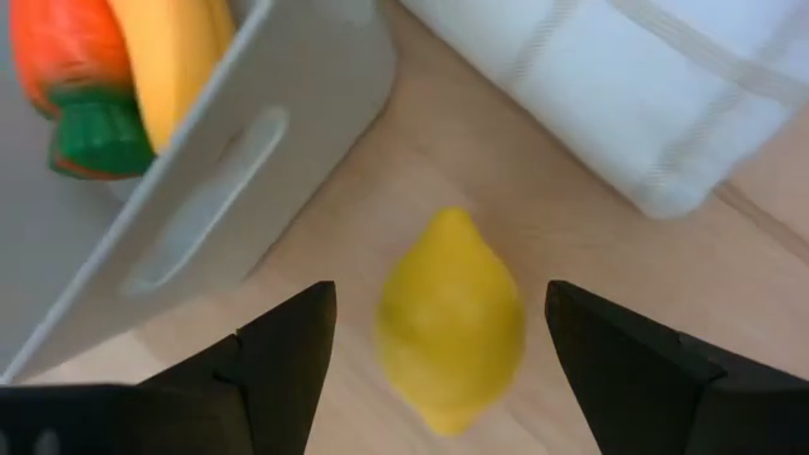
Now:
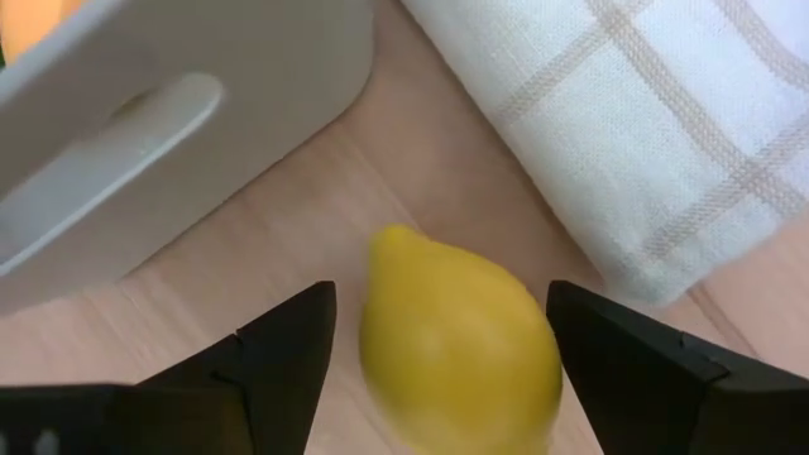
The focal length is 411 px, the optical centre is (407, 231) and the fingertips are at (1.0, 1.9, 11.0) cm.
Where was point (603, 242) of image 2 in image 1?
[620, 168]
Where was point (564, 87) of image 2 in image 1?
[554, 43]
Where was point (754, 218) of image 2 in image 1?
[758, 113]
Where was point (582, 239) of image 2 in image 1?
[602, 170]
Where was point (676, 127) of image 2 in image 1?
[666, 49]
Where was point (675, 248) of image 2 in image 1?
[687, 158]
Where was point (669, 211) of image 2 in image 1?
[675, 127]
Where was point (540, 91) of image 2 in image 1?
[534, 52]
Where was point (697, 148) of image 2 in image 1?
[690, 64]
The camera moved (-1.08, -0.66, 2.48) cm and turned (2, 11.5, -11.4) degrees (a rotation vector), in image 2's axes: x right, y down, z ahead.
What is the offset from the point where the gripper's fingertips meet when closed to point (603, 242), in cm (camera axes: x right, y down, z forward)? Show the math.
Match in image 1: (620, 168)
Lens distortion: small
Without the rotation = (620, 168) rotated by (-2, -11.5, 11.4) degrees = (530, 219)
Shift in x = 530 − 603 = -73 px
Pixels from centre = 530 − 407 = 123 px
Depth = (focal length × move right − pixels from centre × move ahead) / shift = (411 × (-1.08) − 123 × 2.48) / (-73) = (-443.88 − 305.04) / (-73) = -748.92 / (-73) = 10.3 cm
Right of the camera = (x − centre x) × depth / focal length = (603 − 407) × 10.3 / 411 = 4.9 cm
Down from the camera = (y − centre y) × depth / focal length = (242 − 231) × 10.3 / 411 = 0.3 cm
From the fingertips = (right, down, depth) − fingertips = (4.9, 0.3, 10.3) − (1.0, 1.9, 11.0) = (3.9, -1.6, -0.7) cm
Would closing now pinch that exact spot? maybe
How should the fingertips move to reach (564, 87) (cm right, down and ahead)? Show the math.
Match in image 1: (554, 43)
Lens distortion: small
Without the rotation = (554, 43) rotated by (-2, -11.5, 11.4) degrees = (495, 92)
Shift in x = 495 − 564 = -69 px
Pixels from centre = 495 − 407 = 88 px
Depth = (focal length × move right − pixels from centre × move ahead) / shift = (411 × (-1.08) − 88 × 2.48) / (-69) = (-443.88 − 218.24) / (-69) = -662.12 / (-69) = 9.6 cm
Right of the camera = (x − centre x) × depth / focal length = (564 − 407) × 9.6 / 411 = 3.7 cm
Down from the camera = (y − centre y) × depth / focal length = (87 − 231) × 9.6 / 411 = -3.4 cm
From the fingertips = (right, down, depth) − fingertips = (3.7, -3.4, 9.6) − (1.0, 1.9, 11.0) = (2.7, -5.3, -1.4) cm
Would closing now pinch that exact spot? no
